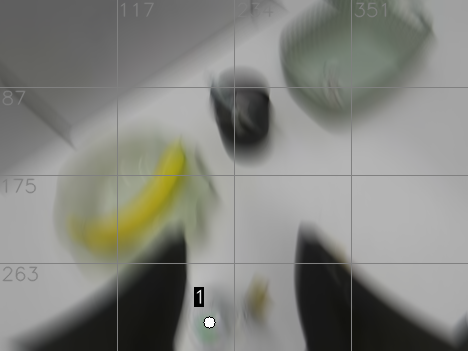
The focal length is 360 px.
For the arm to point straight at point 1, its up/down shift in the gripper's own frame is 16.3 cm down.
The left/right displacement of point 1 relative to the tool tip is 2.5 cm left.
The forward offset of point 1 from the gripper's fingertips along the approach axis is 14.0 cm.
